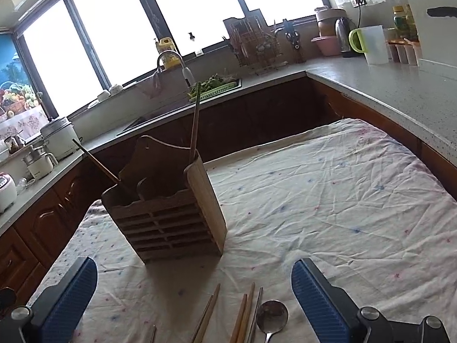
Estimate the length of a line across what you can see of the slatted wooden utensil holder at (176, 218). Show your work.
Actual span ≈ 18.5 cm
Edge pixels: (136, 143), (181, 256)
Apparent span = sqrt((181 - 136)^2 + (256 - 143)^2) = 122 px
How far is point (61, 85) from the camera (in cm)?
215.0
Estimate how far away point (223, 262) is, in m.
0.354
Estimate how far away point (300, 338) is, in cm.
20.8
